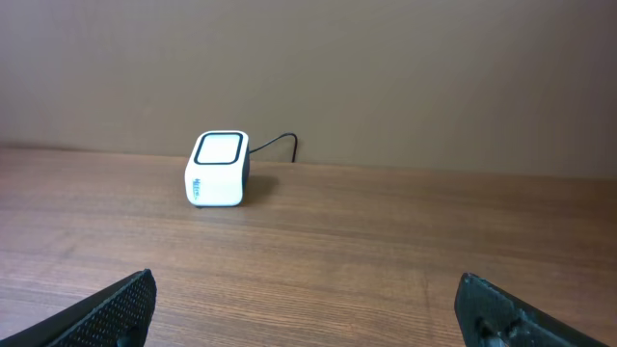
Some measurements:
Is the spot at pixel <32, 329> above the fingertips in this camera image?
No.
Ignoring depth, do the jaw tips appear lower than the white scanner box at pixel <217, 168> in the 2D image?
Yes.
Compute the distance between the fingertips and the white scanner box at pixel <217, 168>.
16.2 in.
